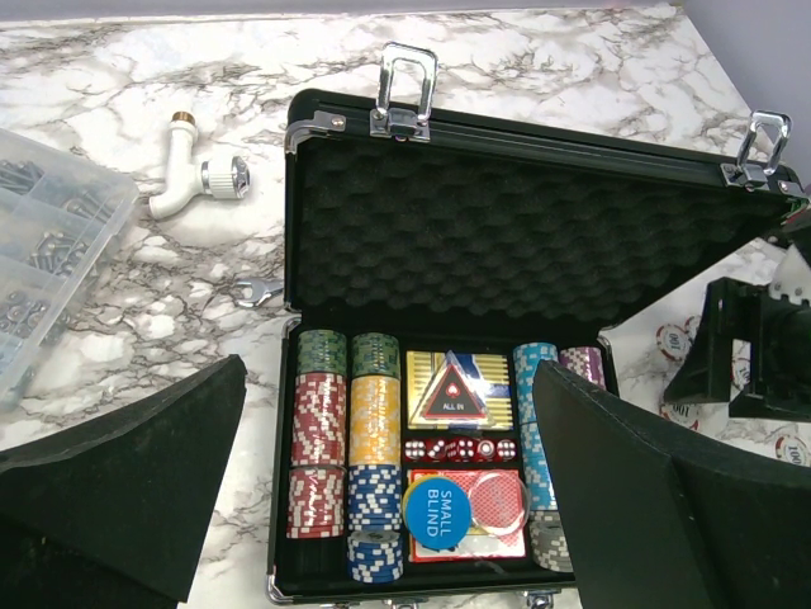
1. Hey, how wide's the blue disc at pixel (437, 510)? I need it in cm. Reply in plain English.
It measures about 4.9 cm.
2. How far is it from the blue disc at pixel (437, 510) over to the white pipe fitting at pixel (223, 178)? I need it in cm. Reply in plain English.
That's roughly 33.2 cm.
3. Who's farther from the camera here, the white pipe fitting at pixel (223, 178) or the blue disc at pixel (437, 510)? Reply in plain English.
Farther: the white pipe fitting
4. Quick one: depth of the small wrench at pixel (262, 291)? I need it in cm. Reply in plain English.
Roughly 44.1 cm from the viewpoint.
